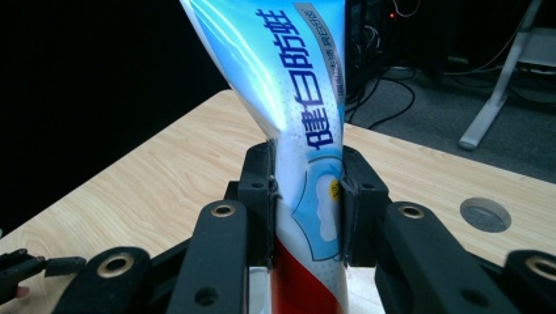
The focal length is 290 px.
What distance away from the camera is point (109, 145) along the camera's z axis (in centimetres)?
73.2

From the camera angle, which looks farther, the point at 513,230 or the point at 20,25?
the point at 20,25

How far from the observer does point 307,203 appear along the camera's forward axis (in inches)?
3.21

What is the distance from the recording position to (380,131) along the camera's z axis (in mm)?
1398

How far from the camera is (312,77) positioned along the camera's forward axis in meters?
0.085

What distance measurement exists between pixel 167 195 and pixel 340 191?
1.317 feet

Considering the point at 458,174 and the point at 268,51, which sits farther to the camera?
the point at 458,174

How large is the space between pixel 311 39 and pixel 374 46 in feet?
5.731

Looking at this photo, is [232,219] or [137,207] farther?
[137,207]

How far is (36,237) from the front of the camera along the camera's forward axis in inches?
16.66

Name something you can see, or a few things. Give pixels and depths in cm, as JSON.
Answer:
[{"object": "round grommet", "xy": [487, 213], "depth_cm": 33.8}, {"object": "tube", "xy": [302, 149], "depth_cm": 8.2}]

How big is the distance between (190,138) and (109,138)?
0.326 m

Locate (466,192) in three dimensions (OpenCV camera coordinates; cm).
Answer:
(23.3, 4.5, 35.0)

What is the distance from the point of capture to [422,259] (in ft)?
0.184

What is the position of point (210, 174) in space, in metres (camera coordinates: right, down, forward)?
(-0.107, 0.029, 0.456)

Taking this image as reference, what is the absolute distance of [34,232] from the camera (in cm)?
43.1

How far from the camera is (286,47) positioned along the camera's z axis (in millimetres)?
84

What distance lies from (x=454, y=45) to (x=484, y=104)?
534 millimetres
